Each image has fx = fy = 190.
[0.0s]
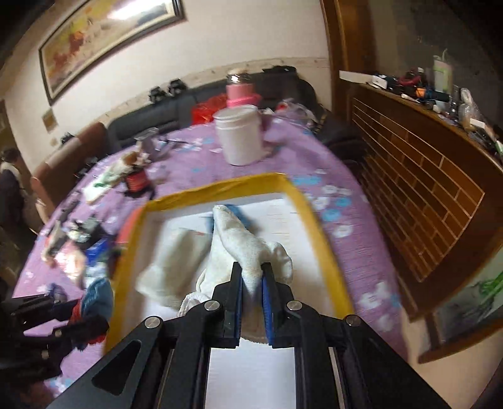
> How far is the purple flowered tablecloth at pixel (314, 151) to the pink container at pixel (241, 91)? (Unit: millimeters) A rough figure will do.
approx. 240 millimetres
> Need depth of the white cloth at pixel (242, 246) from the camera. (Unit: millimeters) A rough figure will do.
approx. 120 millimetres
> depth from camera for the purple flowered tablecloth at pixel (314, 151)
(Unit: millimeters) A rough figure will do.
approx. 342 millimetres
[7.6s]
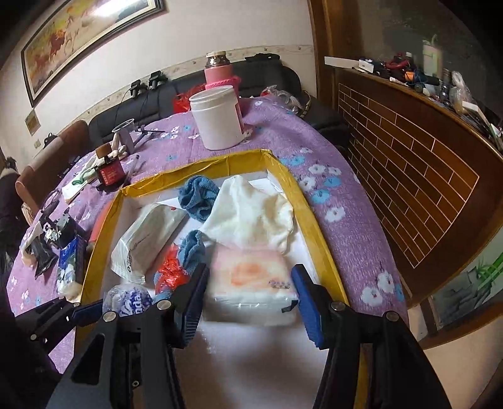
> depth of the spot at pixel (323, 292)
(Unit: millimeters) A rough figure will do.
approx. 88 millimetres
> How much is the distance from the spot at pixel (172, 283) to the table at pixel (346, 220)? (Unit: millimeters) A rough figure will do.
approx. 170 millimetres
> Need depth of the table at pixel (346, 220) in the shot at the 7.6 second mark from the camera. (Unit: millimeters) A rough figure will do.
approx. 176 millimetres
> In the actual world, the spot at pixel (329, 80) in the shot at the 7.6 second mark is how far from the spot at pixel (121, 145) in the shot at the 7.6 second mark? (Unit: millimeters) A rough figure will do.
approx. 1340 millimetres
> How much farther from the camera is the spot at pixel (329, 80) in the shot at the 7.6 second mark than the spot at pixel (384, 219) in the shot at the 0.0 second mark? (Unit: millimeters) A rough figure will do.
203 millimetres
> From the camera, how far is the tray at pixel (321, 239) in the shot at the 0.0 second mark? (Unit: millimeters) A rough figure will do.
approx. 189 millimetres
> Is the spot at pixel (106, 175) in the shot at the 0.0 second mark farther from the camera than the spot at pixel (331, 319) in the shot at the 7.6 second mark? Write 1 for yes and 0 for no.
1
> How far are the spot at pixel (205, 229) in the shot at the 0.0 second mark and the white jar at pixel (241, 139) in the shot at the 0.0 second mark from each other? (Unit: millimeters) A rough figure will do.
approx. 180 millimetres
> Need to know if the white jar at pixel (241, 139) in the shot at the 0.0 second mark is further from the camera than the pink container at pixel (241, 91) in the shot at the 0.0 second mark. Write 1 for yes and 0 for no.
0
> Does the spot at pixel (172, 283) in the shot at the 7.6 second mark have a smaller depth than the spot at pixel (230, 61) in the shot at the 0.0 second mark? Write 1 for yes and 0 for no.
1
